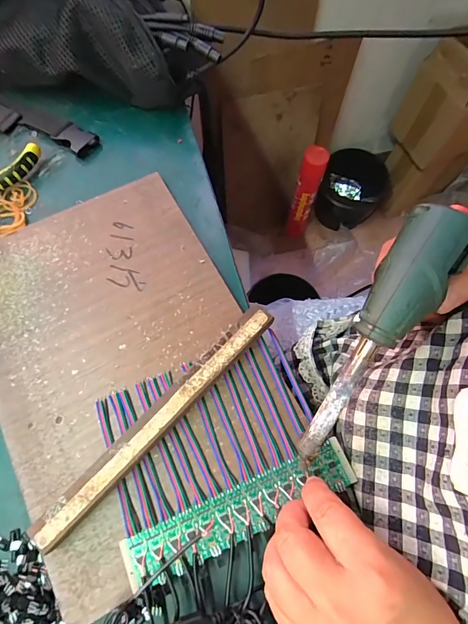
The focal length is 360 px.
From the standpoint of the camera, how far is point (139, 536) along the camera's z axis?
242 mm

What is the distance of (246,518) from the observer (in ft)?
0.81

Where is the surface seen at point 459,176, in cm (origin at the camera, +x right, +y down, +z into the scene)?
(74.2, -44.8, 119.2)

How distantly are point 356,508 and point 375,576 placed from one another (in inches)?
3.03

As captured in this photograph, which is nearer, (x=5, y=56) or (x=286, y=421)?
(x=286, y=421)

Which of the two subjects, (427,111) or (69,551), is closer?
(69,551)

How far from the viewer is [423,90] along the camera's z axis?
892mm

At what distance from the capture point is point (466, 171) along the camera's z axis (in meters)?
1.18

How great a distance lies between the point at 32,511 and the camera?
24.7 cm

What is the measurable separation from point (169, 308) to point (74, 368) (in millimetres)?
89

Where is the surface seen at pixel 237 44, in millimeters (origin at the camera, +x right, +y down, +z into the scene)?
(3, -272, 364)

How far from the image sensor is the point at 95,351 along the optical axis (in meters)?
0.29

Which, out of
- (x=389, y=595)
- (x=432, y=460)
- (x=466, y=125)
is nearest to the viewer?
(x=389, y=595)

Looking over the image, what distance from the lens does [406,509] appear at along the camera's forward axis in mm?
244

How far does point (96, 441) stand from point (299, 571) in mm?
160

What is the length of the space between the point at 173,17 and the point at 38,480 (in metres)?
0.41

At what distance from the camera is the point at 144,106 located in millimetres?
383

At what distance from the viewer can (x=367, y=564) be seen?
0.601 feet

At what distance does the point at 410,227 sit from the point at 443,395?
11.0 centimetres

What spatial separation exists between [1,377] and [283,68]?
88.6cm

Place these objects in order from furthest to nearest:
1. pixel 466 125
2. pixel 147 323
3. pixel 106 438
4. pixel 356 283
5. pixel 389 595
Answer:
pixel 356 283 > pixel 466 125 > pixel 147 323 > pixel 106 438 > pixel 389 595

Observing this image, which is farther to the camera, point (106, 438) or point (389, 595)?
point (106, 438)

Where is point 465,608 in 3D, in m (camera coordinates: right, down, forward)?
(0.130, 0.166, 0.203)
